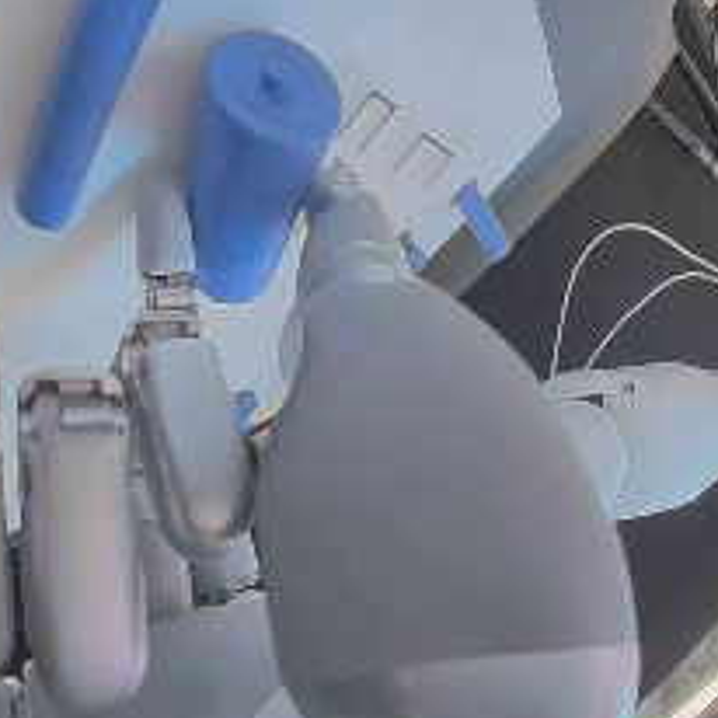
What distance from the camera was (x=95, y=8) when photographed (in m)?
0.061

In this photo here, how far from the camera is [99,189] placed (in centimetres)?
10.5

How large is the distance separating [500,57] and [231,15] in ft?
0.493

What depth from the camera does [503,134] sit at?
28.1 cm

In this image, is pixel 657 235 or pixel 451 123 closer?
pixel 451 123

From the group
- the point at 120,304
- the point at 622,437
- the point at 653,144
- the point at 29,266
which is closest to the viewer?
the point at 29,266

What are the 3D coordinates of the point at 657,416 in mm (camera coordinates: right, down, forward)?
(249, 40, 357)

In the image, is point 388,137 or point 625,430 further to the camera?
point 625,430

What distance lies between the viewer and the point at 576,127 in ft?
1.366

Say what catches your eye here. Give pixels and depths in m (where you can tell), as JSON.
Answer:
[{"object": "thinner blue rod", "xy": [88, 85], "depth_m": 0.068}, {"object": "thick blue cylinder", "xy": [263, 158]}]

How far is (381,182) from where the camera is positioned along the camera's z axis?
17.4 centimetres

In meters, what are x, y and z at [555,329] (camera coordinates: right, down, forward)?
(0.321, -0.035, 0.739)

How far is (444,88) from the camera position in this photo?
186 millimetres

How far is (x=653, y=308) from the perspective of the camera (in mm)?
673

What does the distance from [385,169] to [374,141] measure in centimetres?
1.5

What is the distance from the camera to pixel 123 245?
0.128 meters

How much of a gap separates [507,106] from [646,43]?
26.8 centimetres

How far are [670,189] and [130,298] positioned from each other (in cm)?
78.4
